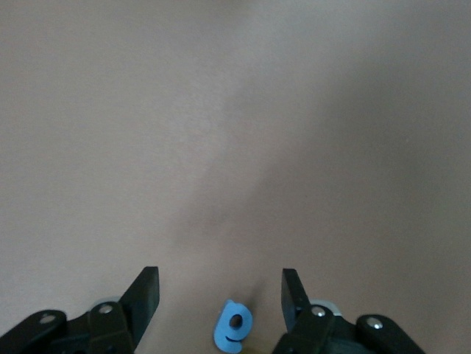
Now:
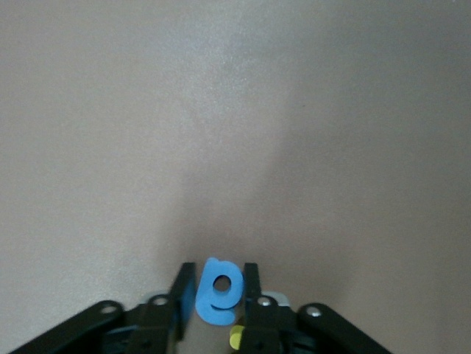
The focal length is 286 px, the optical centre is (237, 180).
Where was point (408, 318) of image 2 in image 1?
out of view
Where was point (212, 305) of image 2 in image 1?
[226, 337]
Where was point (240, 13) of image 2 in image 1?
[271, 126]
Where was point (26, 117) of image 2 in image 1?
[105, 176]
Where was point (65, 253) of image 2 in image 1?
[117, 285]
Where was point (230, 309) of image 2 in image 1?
[240, 341]
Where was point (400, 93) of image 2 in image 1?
[370, 196]
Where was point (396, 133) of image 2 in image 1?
[365, 223]
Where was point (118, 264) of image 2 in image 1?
hidden
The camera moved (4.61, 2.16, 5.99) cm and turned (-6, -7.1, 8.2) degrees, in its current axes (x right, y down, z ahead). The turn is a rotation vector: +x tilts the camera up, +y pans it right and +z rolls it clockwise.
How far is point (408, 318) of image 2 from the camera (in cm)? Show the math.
In image 1: out of view, so can't triangulate
Depth by eye ≈ 16.3 cm
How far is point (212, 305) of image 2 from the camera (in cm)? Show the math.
In image 1: (226, 337)
Lens distortion: small
Without the rotation = (226, 337) rotated by (6, 7.1, -8.2) degrees = (281, 299)
Disparity in x = 281 - 212 = 69 px
Pixels from centre = 281 - 237 = 44 px
Depth = (focal length * move right - pixels from centre * move ahead) / disparity = (286 * 4.61 - 44 * 5.99) / 69 = (1318.46 - 263.56) / 69 = 1054.9 / 69 = 15.3 cm
